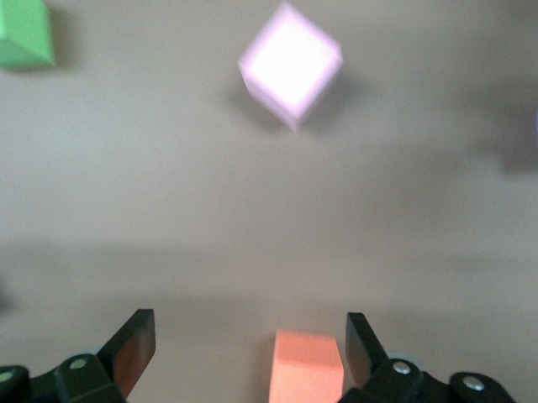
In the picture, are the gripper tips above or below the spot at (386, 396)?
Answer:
Above
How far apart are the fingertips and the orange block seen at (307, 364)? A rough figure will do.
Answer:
0.13 metres
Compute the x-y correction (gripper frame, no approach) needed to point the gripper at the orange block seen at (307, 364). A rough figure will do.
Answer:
Right 0.04 metres, down 0.08 metres
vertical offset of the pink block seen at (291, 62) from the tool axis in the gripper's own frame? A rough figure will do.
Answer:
Up 0.17 metres
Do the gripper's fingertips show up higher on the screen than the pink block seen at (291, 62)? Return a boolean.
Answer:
False
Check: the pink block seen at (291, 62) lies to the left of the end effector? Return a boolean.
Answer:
False
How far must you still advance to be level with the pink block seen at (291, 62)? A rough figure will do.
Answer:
0.11 metres
